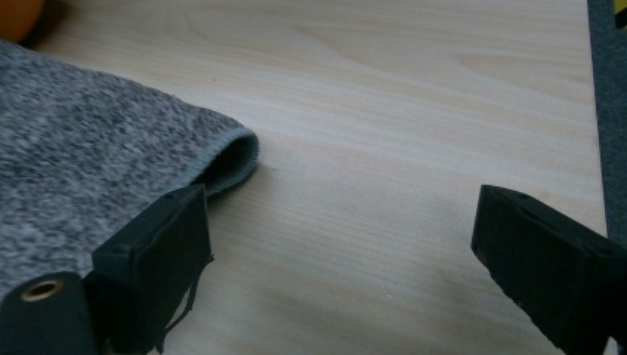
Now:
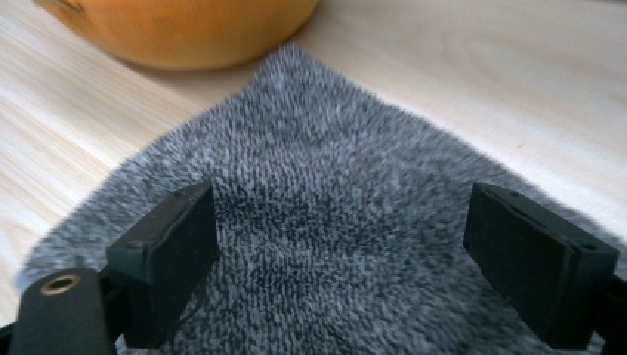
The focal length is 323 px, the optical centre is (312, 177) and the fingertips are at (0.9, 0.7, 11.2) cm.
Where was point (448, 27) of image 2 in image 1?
[173, 6]
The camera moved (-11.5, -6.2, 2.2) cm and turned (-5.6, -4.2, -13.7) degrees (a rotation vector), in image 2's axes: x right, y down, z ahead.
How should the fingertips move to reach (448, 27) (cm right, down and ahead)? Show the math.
Same point in image 1: (173, 6)
Lens distortion: small
Without the rotation = (173, 6) rotated by (5.6, 4.2, 13.7) degrees = (242, -59)
Disparity in x = 242 - 448 = -206 px
Pixels from centre = 242 - 312 = -70 px
Depth = (focal length * move right - pixels from centre * move ahead) / disparity = (323 * (-11.5) - (-70) * 2.2) / (-206) = (-3714.5 - (-154)) / (-206) = -3560.5 / (-206) = 17.3 cm
Right of the camera = (x - centre x) * depth / focal length = (448 - 312) * 17.3 / 323 = 7.3 cm
Down from the camera = (y - centre y) * depth / focal length = (27 - 177) * 17.3 / 323 = -8.0 cm
Offset = (right, down, depth) - fingertips = (7.3, -8.0, 17.3) - (0.9, 0.7, 11.2) = (6.4, -8.7, 6.1) cm
Between the fingers? no
